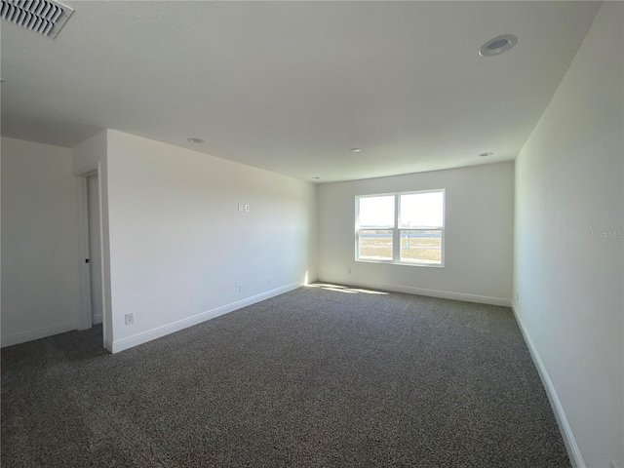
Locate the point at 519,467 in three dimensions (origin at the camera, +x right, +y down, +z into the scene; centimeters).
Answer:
(116, 130, 149)

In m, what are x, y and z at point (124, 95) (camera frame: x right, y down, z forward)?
(-1.47, -1.09, 2.09)

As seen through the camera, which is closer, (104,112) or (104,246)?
(104,112)

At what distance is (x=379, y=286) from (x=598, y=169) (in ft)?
15.0

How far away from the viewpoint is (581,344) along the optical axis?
1.49 m

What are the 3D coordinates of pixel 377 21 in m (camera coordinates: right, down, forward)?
(0.33, -1.08, 1.35)

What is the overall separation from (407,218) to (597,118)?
4.08 metres

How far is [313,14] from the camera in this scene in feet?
4.25

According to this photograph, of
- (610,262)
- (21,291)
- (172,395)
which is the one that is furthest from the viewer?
(21,291)

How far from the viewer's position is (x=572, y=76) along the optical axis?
1.69 meters

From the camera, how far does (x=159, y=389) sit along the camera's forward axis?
2.23 m

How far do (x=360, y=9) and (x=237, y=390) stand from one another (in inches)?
106

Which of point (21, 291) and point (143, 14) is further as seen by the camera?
point (21, 291)

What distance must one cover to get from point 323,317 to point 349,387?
5.66ft

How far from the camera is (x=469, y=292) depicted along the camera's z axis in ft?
15.4

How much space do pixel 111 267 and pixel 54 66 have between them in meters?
1.90

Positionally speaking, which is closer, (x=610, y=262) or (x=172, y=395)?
(x=610, y=262)

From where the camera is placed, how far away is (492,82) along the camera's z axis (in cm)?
192

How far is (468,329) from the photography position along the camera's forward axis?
3.46 meters

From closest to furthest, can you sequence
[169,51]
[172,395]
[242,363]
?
[169,51]
[172,395]
[242,363]

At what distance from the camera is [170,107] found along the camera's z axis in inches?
91.0

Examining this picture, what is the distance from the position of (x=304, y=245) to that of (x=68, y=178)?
406cm

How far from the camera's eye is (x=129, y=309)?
2994mm
